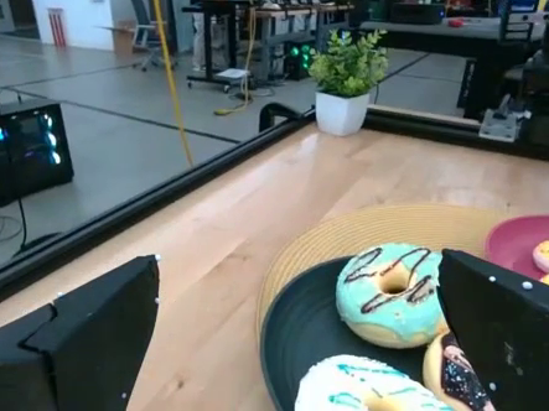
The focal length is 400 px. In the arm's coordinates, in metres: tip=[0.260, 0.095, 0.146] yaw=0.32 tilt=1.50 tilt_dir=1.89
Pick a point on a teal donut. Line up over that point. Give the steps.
Teal donut: pixel (388, 279)
Going straight down, the gripper lands: below the picture
Gap right in the picture ≈ 0.084 m
Gap up in the picture ≈ 0.141 m
Picture right, in the arm's axes = (cos(yaw), sin(yaw)) = (cos(0.32), sin(0.32)) = (0.949, 0.315)
Picture up, in the arm's axes = (-sin(yaw), cos(yaw)) = (-0.315, 0.949)
Move = gap right * picture right + gap up * picture up = 0.084 * (0.949, 0.315) + 0.141 * (-0.315, 0.949) = (0.035, 0.160) m
Goal = tip + move = (0.260, 0.095) + (0.035, 0.160) = (0.295, 0.255) m
Length of the move = sqrt(0.035^2 + 0.160^2) = 0.164 m
Lined up before moving (within 0.02 m)? 0.164 >= 0.02, so no
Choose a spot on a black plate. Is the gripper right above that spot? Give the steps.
Black plate: pixel (306, 336)
Going straight down, the gripper lands: below the picture
Gap right in the picture ≈ 0.027 m
Gap up in the picture ≈ 0.117 m
Picture right, in the arm's axes = (cos(yaw), sin(yaw)) = (cos(0.32), sin(0.32)) = (0.949, 0.315)
Picture up, in the arm's axes = (-sin(yaw), cos(yaw)) = (-0.315, 0.949)
Move = gap right * picture right + gap up * picture up = 0.027 * (0.949, 0.315) + 0.117 * (-0.315, 0.949) = (-0.011, 0.120) m
Goal = tip + move = (0.260, 0.095) + (-0.011, 0.120) = (0.249, 0.215) m
Length of the move = sqrt((-0.011)^2 + 0.120^2) = 0.121 m
Lined up (within 0.02 m)? 0.121 >= 0.02, so no
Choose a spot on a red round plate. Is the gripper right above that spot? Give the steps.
Red round plate: pixel (516, 237)
Going straight down, the gripper lands: below the picture
Gap right in the picture ≈ 0.236 m
Gap up in the picture ≈ 0.237 m
Picture right, in the arm's axes = (cos(yaw), sin(yaw)) = (cos(0.32), sin(0.32)) = (0.949, 0.315)
Picture up, in the arm's axes = (-sin(yaw), cos(yaw)) = (-0.315, 0.949)
Move = gap right * picture right + gap up * picture up = 0.236 * (0.949, 0.315) + 0.237 * (-0.315, 0.949) = (0.149, 0.299) m
Goal = tip + move = (0.260, 0.095) + (0.149, 0.299) = (0.409, 0.394) m
Length of the move = sqrt(0.149^2 + 0.299^2) = 0.334 m
Lined up (within 0.02 m)? 0.334 >= 0.02, so no
